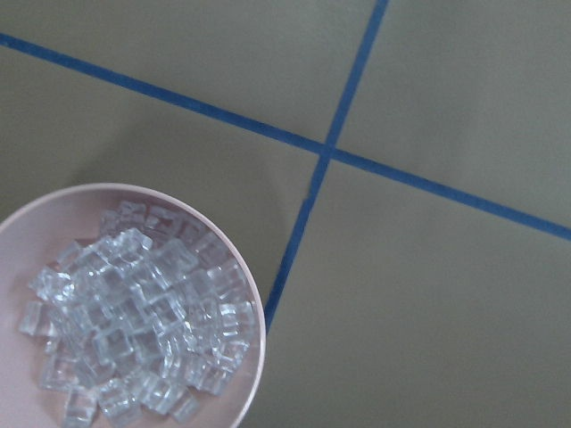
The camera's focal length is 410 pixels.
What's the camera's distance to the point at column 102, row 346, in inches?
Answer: The point at column 102, row 346 sits 12.2 in from the camera.
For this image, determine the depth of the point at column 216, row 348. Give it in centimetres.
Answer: The depth of the point at column 216, row 348 is 31.2 cm.
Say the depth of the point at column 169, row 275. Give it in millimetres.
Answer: The estimated depth of the point at column 169, row 275 from the camera is 301 mm.
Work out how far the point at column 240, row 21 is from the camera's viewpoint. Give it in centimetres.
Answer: In camera coordinates, the point at column 240, row 21 has a depth of 34.9 cm.
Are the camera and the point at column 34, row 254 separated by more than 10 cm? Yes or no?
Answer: yes
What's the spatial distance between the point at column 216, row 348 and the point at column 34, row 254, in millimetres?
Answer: The distance from the point at column 216, row 348 to the point at column 34, row 254 is 152 mm.
